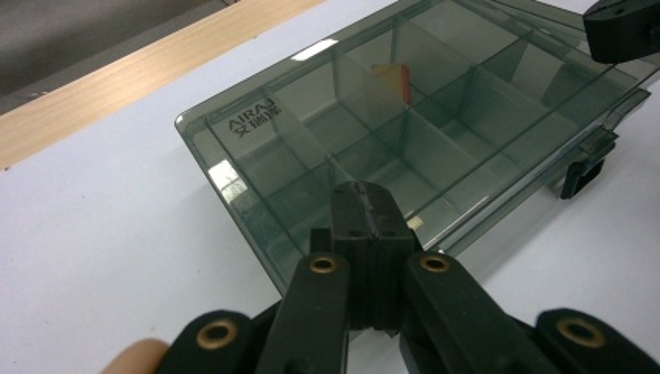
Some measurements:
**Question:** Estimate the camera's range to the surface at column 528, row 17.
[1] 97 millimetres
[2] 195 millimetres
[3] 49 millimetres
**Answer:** [2] 195 millimetres

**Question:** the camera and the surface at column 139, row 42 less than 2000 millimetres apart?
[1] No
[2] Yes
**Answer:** [2] Yes

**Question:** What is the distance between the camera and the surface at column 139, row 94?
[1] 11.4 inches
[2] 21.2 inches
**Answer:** [1] 11.4 inches

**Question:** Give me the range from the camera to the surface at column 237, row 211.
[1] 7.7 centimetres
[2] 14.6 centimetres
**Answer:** [2] 14.6 centimetres

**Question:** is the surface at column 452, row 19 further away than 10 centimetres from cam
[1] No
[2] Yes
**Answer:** [2] Yes

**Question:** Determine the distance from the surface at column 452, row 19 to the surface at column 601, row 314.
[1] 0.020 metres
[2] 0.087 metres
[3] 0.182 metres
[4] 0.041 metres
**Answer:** [3] 0.182 metres

